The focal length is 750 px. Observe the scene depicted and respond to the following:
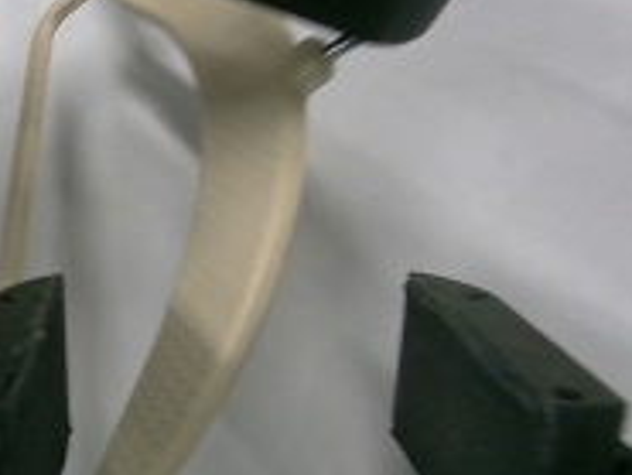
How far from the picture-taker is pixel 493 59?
0.167 meters

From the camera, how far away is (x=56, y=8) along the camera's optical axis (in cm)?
21.0

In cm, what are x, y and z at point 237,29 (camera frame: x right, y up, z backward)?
(-1.3, 3.2, -11.7)

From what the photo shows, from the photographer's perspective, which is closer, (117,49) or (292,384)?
(292,384)

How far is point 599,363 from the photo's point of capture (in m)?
0.124

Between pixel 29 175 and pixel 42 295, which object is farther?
pixel 29 175

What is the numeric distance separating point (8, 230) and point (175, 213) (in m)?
0.043

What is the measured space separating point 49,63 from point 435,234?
12.5cm

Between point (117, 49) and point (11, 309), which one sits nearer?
point (11, 309)

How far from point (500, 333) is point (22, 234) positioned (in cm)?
12.2

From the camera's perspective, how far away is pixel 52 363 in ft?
0.280

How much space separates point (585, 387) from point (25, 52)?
188 mm

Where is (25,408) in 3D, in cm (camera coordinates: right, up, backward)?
(-3.0, -1.8, -7.2)

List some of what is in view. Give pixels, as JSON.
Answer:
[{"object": "hanger", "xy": [203, 340]}]

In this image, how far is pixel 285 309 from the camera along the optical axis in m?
0.141

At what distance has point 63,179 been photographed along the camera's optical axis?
0.177 m

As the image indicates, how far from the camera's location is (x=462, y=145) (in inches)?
6.12

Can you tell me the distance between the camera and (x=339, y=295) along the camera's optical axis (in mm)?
140
